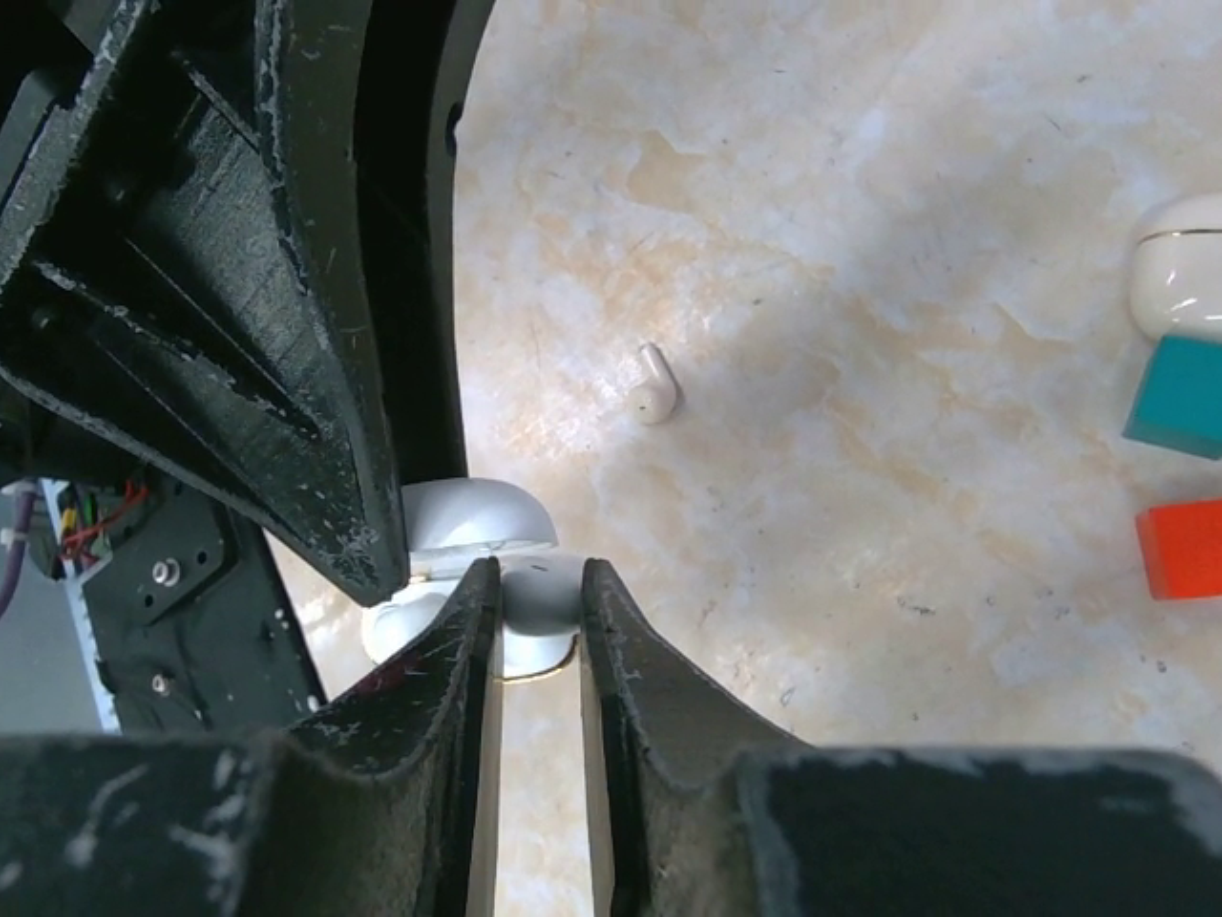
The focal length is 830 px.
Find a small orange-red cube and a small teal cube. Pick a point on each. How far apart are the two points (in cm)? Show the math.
Small orange-red cube: pixel (1207, 539), depth ≈ 21.5 cm
Small teal cube: pixel (1201, 377), depth ≈ 22.1 cm
Difference in the image plane ≈ 4.3 cm
Depth difference = 22.1 − 21.5 = 0.6 cm
Total distance = √(difference in the image plane² + depth difference²) = √(4.3² + 0.6²) = 4.3 cm
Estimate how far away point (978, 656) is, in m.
0.256
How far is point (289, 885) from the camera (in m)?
0.035
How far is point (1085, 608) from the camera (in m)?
0.246
